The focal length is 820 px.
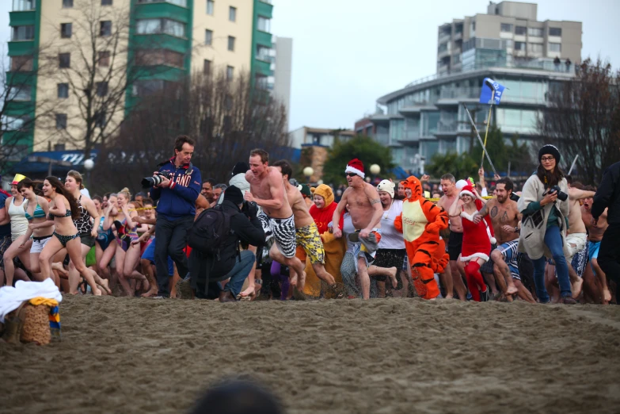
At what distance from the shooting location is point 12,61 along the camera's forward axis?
41688mm

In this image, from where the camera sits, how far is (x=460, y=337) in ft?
25.5

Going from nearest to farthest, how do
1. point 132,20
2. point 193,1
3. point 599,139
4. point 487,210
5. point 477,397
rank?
point 477,397, point 487,210, point 599,139, point 132,20, point 193,1

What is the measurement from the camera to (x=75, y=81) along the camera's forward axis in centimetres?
5806

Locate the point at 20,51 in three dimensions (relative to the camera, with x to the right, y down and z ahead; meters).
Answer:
(-22.22, -11.87, 62.59)

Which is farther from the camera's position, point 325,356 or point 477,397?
point 325,356

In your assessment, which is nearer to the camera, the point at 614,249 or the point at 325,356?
the point at 325,356

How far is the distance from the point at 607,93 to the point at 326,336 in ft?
102

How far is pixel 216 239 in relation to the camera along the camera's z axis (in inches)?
402

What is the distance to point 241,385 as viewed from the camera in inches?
112

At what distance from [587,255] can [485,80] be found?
30.4 ft

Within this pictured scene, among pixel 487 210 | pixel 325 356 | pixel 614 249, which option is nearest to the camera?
pixel 325 356

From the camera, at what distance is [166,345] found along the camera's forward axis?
7598mm

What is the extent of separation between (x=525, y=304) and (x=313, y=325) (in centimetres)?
284

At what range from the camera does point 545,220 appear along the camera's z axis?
10.6 meters

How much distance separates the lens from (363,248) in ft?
38.8

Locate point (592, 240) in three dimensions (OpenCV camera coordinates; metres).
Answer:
(4.44, 0.53, 12.81)

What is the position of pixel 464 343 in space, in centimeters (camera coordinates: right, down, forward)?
(142, 126, 752)

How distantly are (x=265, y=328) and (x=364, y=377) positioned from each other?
1.99 metres

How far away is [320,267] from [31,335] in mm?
5136

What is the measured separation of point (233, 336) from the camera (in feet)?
25.9

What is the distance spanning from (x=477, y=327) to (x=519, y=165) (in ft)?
147

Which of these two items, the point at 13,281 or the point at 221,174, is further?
the point at 221,174
